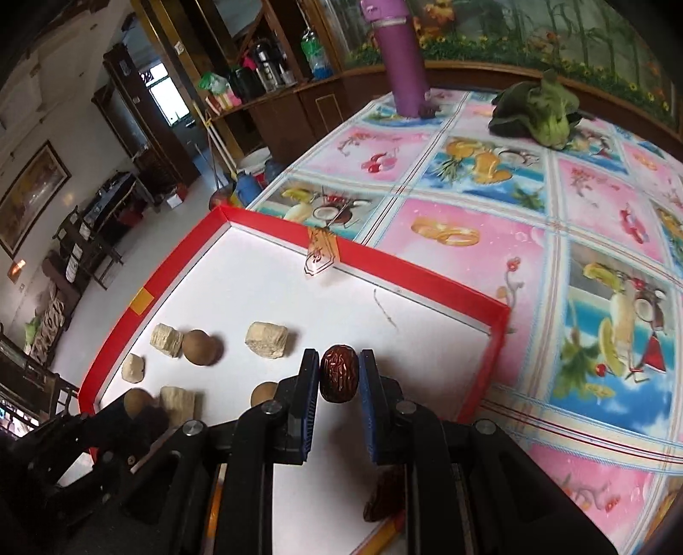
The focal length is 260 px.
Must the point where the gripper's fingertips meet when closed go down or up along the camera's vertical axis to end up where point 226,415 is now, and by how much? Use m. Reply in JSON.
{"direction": "down", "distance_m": 0.040}

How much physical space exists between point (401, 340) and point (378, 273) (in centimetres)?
4.2

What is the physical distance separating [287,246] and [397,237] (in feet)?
0.281

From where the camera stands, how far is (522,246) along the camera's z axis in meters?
0.151

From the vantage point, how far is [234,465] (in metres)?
0.051

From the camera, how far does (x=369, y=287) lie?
0.541 ft

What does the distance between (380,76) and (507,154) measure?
1073 millimetres

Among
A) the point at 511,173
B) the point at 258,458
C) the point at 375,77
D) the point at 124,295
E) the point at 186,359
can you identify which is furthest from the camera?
the point at 124,295

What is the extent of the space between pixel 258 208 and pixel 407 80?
0.940 ft

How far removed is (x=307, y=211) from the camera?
24.3 cm

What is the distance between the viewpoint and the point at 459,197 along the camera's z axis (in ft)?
0.647

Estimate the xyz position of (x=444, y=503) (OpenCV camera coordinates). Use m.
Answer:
(0.023, 0.047, 0.040)

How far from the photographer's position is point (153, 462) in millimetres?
46

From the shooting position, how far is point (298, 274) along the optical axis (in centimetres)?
18.8

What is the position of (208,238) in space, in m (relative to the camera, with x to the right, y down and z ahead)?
(-0.129, -0.050, 0.236)

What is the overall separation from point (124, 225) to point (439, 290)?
4324mm

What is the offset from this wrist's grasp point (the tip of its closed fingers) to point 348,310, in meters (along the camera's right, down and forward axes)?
(0.005, -0.024, 0.030)

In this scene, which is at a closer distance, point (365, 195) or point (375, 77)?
point (365, 195)

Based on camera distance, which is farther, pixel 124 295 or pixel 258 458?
pixel 124 295

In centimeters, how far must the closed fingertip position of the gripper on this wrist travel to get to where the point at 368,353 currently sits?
2.3

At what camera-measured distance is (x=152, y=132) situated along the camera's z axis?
2.203 m

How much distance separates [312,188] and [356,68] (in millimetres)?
1178

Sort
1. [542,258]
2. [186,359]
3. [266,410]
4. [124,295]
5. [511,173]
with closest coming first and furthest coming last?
1. [266,410]
2. [542,258]
3. [186,359]
4. [511,173]
5. [124,295]

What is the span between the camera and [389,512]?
0.081 m

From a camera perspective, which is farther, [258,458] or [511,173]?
[511,173]

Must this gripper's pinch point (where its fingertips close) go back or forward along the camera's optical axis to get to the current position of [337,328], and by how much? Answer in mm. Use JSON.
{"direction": "forward", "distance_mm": 26}

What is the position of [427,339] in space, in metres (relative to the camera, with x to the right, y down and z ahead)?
(0.049, 0.027, 0.136)
